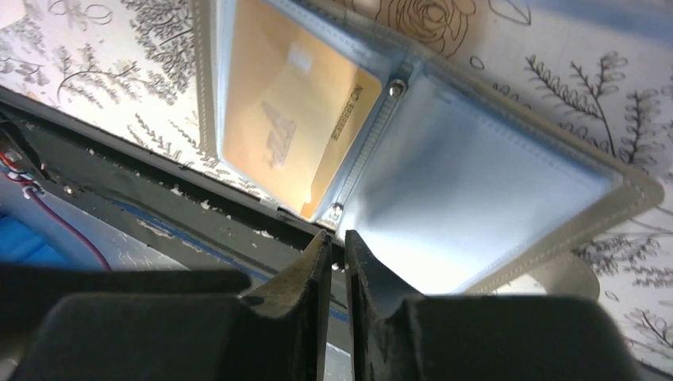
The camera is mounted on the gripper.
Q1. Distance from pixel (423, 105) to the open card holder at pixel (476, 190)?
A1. 3.6 cm

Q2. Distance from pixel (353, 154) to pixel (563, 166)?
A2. 6.7 cm

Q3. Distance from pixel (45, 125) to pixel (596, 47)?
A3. 36.0 cm

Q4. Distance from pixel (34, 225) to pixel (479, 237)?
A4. 73.6 cm

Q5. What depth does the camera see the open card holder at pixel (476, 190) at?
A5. 11.8 cm

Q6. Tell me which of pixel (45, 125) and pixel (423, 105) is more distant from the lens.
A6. pixel (45, 125)

